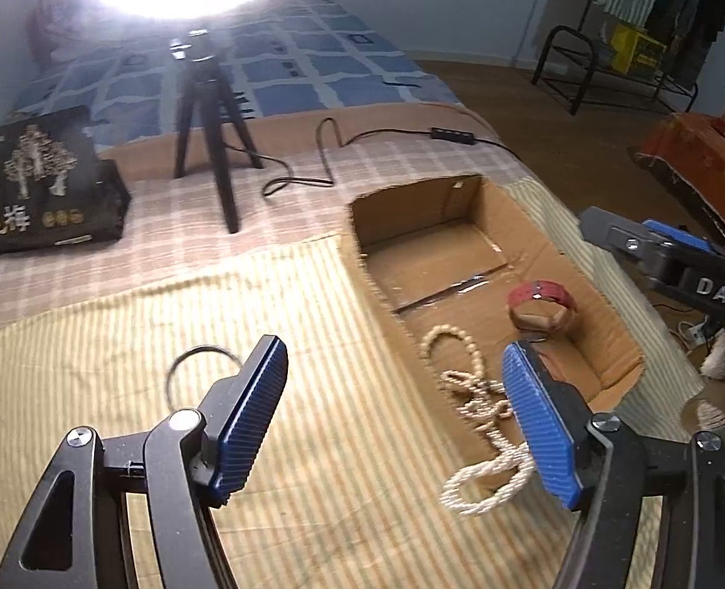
Input: camera to the black tripod @ column 209, row 125 distance pls
Output: 12.7 inches
Input: Check which of the surface at column 310, row 241 and the surface at column 603, row 64 is farther from the camera.
Output: The surface at column 603, row 64
Input: So how much further back is the surface at column 678, row 213 than the surface at column 414, row 302, then?
Output: 31.3 inches
Input: Which object lies further away from the lens, the open cardboard box @ column 384, row 219 or the surface at column 498, row 19?
Output: The surface at column 498, row 19
Input: Along the optical axis, what's the offset from the surface at column 425, row 233 to the surface at column 539, row 13?
Output: 44.2 inches
